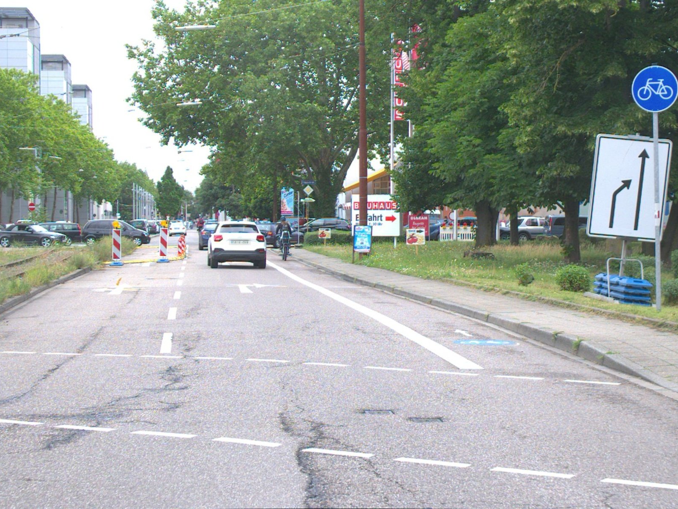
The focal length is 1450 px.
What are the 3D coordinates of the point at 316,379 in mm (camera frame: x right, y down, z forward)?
(-198, 1114, 13024)

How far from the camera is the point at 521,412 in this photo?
11.1 m

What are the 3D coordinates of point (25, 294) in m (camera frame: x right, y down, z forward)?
(-5.60, 0.71, 25.88)

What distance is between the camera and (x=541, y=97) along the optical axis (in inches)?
1506

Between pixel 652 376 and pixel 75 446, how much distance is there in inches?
251

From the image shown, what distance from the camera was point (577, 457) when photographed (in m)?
9.12

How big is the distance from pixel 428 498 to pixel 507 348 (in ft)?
27.4

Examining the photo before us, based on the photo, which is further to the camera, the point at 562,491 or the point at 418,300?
the point at 418,300

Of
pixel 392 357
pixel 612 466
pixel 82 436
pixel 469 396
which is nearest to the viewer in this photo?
pixel 612 466

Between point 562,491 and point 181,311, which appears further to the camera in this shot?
point 181,311

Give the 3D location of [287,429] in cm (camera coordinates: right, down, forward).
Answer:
(-35, 120, 999)

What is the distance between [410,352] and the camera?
15.5 metres

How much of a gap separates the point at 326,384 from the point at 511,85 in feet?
113

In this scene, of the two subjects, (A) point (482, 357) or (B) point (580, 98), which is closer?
(A) point (482, 357)

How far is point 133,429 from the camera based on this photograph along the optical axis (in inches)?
395

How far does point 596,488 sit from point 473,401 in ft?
11.4

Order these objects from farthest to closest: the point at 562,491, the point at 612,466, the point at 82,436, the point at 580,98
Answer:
the point at 580,98, the point at 82,436, the point at 612,466, the point at 562,491

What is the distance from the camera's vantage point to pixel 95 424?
33.8 feet

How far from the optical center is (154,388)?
40.1 feet

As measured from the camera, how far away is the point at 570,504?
7668 millimetres

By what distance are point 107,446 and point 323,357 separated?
5590mm

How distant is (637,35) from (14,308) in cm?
2141

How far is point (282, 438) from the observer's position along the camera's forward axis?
31.5ft
